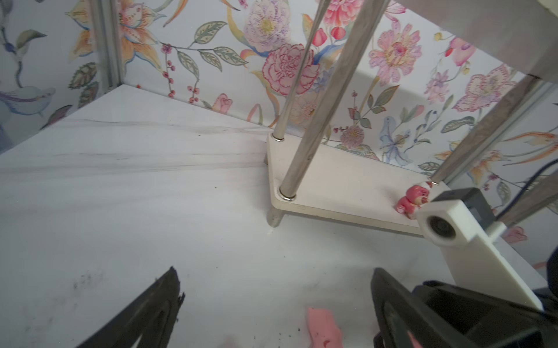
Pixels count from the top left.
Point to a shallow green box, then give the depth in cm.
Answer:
Shallow green box not found
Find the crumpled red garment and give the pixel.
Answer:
Not in this picture
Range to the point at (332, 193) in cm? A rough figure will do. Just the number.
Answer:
34
